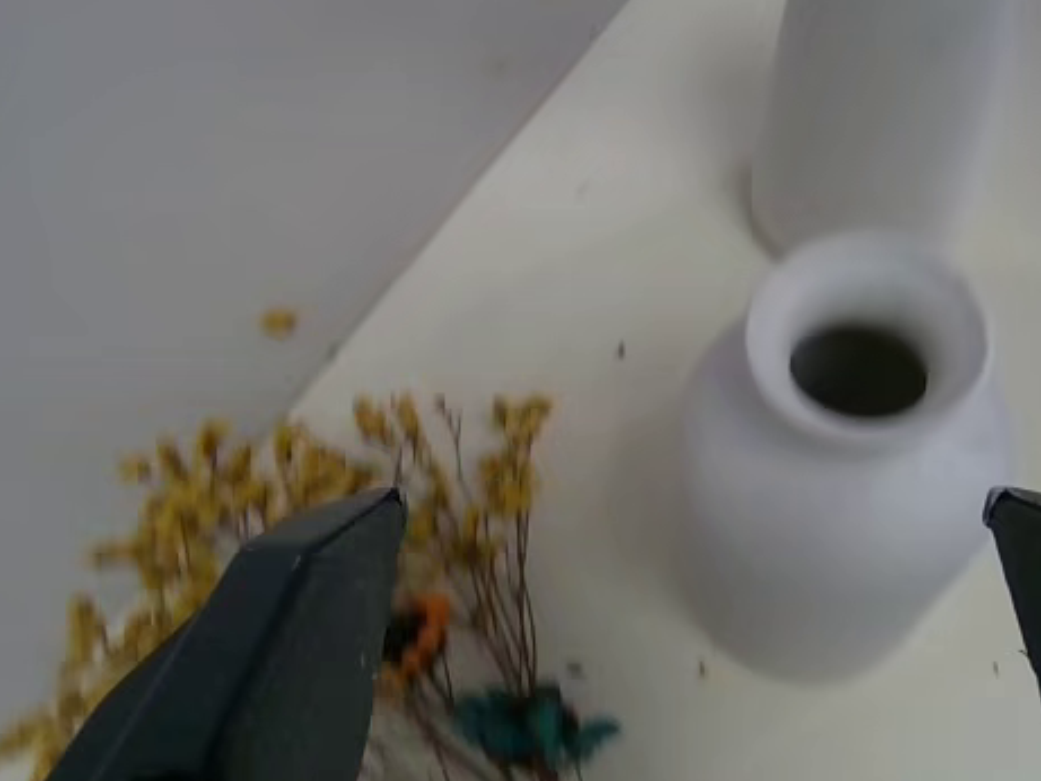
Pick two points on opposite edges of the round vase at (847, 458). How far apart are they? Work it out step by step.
True size ≈ 7.1 cm
Edge pixels: (683, 458), (1010, 458)
Size in the image = 1010 − 683 = 327 px
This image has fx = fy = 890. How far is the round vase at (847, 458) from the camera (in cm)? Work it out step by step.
Depth = focal length × true size ÷ size in the image = 890 × 7.1 ÷ 327 = 19.3 cm
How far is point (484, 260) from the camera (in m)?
0.351
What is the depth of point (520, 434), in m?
0.309
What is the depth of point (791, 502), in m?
0.179
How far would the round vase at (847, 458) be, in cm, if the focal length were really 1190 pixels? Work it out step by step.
Depth = focal length × true size ÷ size in the image = 1190 × 7.1 ÷ 327 = 25.8 cm
